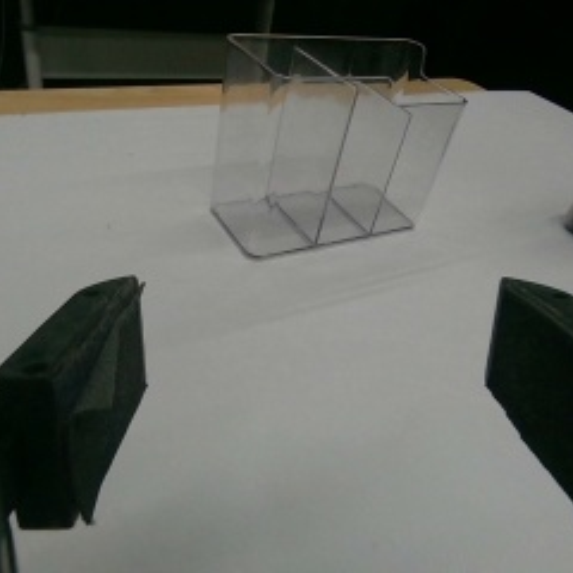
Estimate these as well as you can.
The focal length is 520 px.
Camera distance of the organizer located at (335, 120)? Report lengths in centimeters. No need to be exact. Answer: 25 cm
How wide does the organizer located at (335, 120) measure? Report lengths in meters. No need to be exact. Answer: 0.13 m
